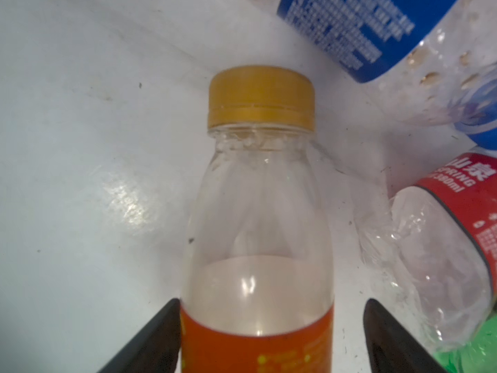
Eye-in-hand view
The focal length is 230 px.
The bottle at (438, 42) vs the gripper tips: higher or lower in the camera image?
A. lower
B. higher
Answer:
B. higher
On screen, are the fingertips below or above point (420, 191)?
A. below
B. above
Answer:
A. below
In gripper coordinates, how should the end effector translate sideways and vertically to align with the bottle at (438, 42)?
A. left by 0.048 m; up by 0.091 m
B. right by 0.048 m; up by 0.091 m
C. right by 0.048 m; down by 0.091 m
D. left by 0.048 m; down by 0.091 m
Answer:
B. right by 0.048 m; up by 0.091 m
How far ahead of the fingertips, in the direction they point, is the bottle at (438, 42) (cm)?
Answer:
1.4 cm
